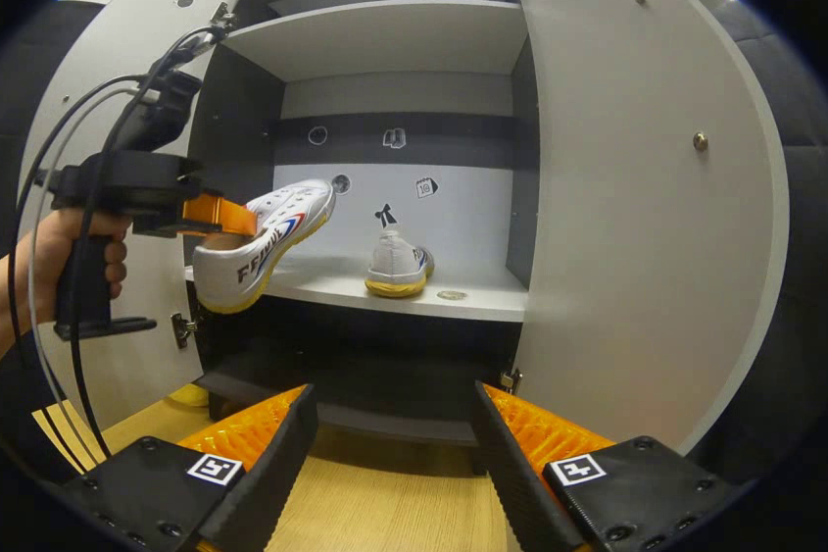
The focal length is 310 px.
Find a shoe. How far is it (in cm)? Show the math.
Position in the image: (401, 270)
Endpoints: (372, 256), (426, 279)
Size in pixels = √((426 − 372)² + (279 − 256)²) = 59 px
Physical size ≈ 6.7 cm
Distance from the camera = focal length × physical size / size in pixels = 310 × 6.7 / 59 = 35.2 cm
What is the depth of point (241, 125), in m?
0.480
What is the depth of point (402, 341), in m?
0.595
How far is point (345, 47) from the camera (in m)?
0.436
